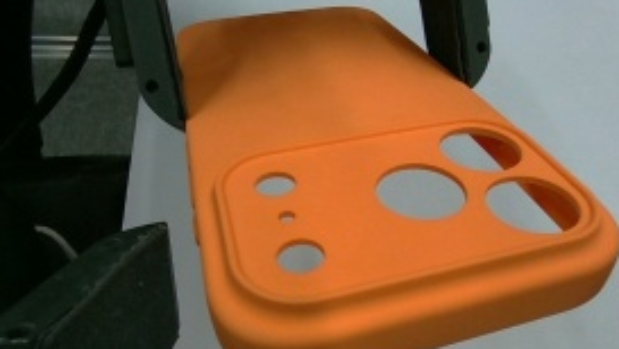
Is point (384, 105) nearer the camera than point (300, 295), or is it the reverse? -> point (300, 295)
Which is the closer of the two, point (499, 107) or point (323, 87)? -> point (323, 87)
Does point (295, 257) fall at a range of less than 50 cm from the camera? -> Yes
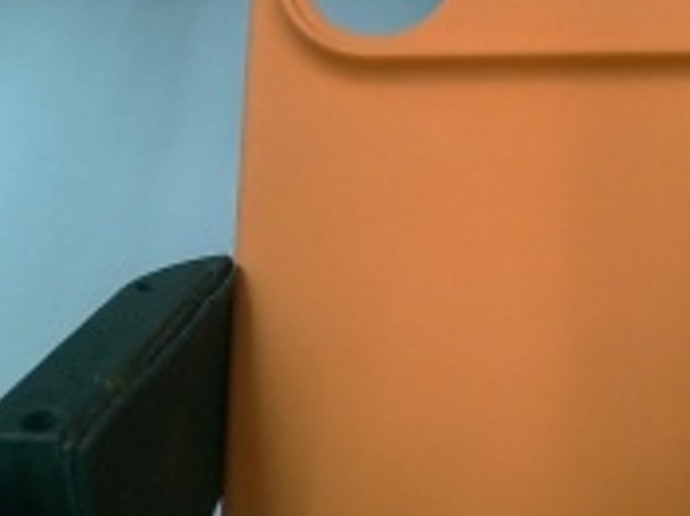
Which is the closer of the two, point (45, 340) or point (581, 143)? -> point (581, 143)
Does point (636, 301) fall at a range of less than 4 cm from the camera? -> No
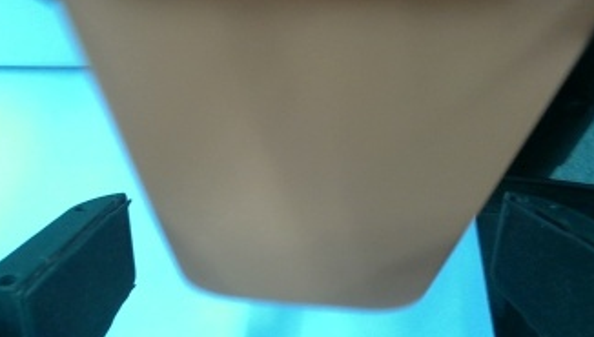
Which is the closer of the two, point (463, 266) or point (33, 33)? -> point (463, 266)
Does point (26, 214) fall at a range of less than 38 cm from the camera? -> Yes
